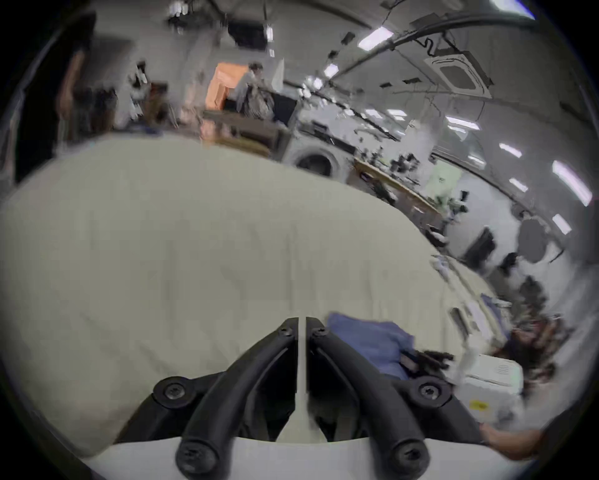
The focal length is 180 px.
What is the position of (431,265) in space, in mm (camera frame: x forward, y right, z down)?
(668, 610, 115)

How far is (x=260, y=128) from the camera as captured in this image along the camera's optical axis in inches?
51.20

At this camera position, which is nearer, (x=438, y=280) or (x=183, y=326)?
(x=183, y=326)

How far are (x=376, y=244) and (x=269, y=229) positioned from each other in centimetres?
37.5

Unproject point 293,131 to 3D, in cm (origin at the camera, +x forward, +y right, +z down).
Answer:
(128.2, -4.8, -89.3)

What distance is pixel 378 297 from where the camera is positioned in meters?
0.36

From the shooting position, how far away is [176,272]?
0.693ft

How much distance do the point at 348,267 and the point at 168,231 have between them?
37.7 cm

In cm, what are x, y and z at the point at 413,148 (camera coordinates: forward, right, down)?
(522.1, 430.1, -344.6)

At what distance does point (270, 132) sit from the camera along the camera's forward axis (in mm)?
1357

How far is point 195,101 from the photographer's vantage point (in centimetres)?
400.3

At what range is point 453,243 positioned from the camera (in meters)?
3.46

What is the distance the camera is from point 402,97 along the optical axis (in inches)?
208.92

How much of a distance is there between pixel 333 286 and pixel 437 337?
0.34 m

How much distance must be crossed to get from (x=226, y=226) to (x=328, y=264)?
8.86 inches

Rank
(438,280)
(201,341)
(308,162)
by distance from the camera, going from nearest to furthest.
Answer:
(201,341)
(438,280)
(308,162)

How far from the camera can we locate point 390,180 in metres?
1.63

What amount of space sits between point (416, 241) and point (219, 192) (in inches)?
37.13

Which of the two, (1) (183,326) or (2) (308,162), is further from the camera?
(2) (308,162)

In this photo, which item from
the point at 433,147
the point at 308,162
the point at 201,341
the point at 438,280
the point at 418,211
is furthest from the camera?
the point at 433,147

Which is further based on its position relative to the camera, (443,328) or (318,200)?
(318,200)

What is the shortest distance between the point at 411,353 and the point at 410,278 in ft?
1.03

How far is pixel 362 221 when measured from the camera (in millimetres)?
673
